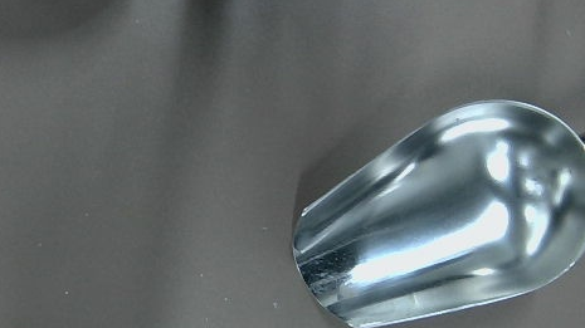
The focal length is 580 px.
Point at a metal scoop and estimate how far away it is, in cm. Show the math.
Pixel: (473, 213)
Edge pixels: (436, 119), (482, 303)
Apparent span = sqrt((482 - 436)**2 + (303 - 119)**2) = 190 px
Physical span ~ 9.9 cm
Depth = focal length * physical span / apparent span = 580 * 9.9 / 190 = 30.2 cm
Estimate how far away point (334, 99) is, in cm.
32.7
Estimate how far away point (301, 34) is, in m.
0.328
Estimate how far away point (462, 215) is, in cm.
30.4
